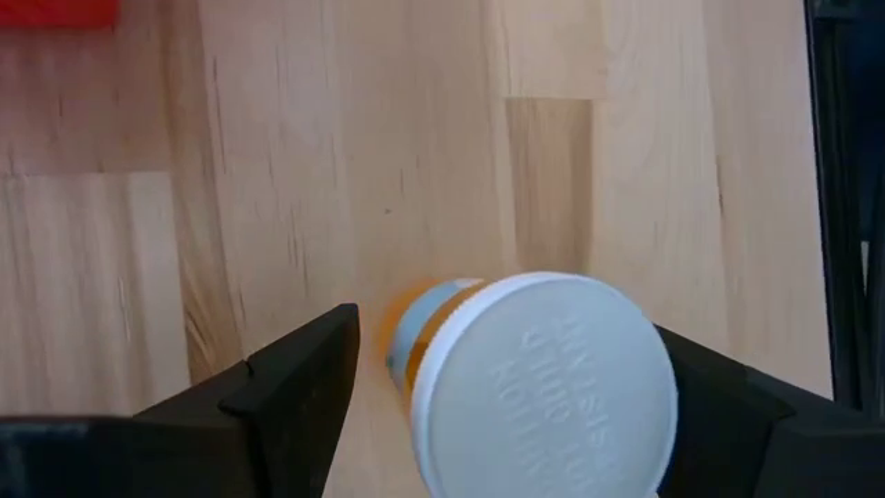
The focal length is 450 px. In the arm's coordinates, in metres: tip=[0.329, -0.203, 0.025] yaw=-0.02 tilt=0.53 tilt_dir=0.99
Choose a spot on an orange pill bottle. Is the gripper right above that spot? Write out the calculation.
Orange pill bottle: pixel (533, 381)
Where the gripper would land: (486, 331)
Offset right in the image ≈ -0.007 m (as if seen from straight overhead; perspective puts the point's pixel right of the landing spot)
Offset up in the image ≈ -0.004 m
Image right, in the arm's axes = (cos(yaw), sin(yaw)) = (cos(-0.02), sin(-0.02)) = (1.000, -0.020)
Image up, in the arm's axes = (-sin(yaw), cos(yaw)) = (0.020, 1.000)
Move = offset right × image right + offset up × image up = -0.007 × (1.000, -0.020) + (-0.004) × (0.020, 1.000) = (-0.007, -0.004) m
New position = tip + move = (0.329, -0.203) + (-0.007, -0.004) = (0.322, -0.207) m
Length of the move = √((-0.007)² + (-0.004)²) = 0.008 m
Lined up (within 0.02 m)? 0.008 < 0.02, so yes
